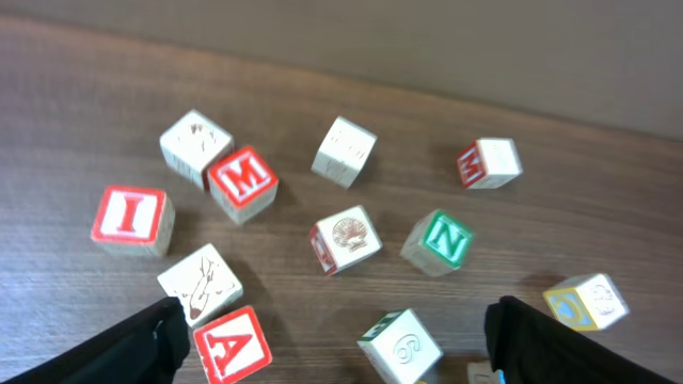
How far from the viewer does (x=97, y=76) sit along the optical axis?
0.241 meters

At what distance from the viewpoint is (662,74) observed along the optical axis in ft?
0.986

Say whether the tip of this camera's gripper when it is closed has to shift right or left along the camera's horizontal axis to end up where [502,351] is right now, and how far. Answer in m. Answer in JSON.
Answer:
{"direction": "right", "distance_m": 0.045}

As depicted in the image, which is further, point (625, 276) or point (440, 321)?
point (625, 276)

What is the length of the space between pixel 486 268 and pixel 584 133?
20.7 cm

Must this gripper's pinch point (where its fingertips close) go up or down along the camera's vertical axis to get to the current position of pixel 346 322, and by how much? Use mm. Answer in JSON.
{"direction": "down", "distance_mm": 47}

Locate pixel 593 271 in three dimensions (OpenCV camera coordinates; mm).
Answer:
(209, 65, 284)

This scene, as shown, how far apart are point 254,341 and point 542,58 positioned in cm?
30.0

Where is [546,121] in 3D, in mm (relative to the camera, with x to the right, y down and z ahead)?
(206, -72, 345)

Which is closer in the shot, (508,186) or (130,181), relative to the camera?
(130,181)

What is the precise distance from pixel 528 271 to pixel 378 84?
7.72 inches

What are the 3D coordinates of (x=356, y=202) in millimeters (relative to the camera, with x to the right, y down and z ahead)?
(11, 7, 251)

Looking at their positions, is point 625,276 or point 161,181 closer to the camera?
point 161,181

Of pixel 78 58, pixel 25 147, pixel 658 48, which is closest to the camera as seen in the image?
pixel 25 147

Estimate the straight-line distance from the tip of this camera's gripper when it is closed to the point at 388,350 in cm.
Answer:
10.9

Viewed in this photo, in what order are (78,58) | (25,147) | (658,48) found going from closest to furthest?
1. (25,147)
2. (78,58)
3. (658,48)

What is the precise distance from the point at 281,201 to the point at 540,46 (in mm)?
236

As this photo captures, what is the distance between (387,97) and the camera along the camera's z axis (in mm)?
301

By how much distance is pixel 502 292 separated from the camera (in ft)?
0.832

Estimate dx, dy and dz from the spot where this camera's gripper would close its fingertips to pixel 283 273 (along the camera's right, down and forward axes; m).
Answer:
(-0.036, 0.017, 0.124)

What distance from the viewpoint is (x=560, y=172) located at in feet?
1.051

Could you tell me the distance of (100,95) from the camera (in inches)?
9.27

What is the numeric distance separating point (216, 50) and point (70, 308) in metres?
0.201

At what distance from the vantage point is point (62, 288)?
0.609ft

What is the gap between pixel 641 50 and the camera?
275 millimetres

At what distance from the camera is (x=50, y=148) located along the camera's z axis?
21.2cm

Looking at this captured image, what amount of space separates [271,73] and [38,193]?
174 mm
